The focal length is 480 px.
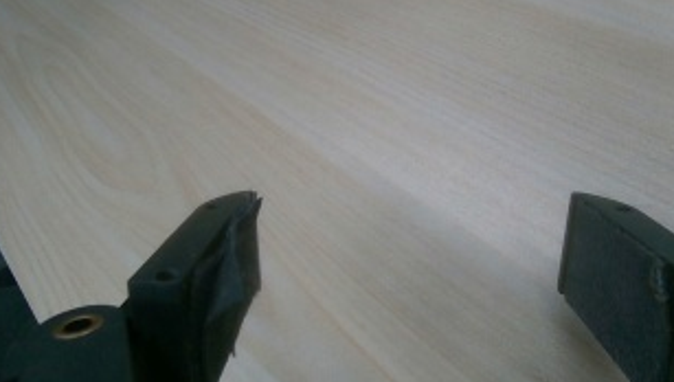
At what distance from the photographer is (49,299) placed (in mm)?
184

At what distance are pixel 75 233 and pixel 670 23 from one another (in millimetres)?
219

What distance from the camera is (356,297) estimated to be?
136mm

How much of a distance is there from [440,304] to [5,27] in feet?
1.02

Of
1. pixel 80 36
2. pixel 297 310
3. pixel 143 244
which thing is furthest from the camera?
pixel 80 36

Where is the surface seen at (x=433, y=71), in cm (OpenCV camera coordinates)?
(3.3, -4.0, 15.8)

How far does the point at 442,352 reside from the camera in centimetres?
12.1

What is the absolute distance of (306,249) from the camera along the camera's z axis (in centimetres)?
14.9

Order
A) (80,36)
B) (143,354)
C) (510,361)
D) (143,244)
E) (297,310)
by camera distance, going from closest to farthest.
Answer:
(143,354), (510,361), (297,310), (143,244), (80,36)

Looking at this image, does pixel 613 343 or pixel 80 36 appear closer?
pixel 613 343

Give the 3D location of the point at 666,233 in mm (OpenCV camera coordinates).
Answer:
(53, 7, 74)

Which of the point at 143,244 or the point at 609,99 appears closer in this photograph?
the point at 609,99

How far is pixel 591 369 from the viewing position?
0.11 m

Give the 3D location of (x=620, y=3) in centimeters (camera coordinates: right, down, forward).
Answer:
(8.7, -5.8, 14.1)

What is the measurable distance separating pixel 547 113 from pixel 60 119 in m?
0.21

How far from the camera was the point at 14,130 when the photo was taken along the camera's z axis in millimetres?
244

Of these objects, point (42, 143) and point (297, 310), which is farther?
point (42, 143)

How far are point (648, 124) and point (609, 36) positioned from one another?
0.03 m

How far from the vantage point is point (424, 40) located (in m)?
0.17

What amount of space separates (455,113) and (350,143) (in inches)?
1.41

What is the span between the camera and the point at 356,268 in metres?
0.14

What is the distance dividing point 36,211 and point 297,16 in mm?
138

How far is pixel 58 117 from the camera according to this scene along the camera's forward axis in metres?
0.23
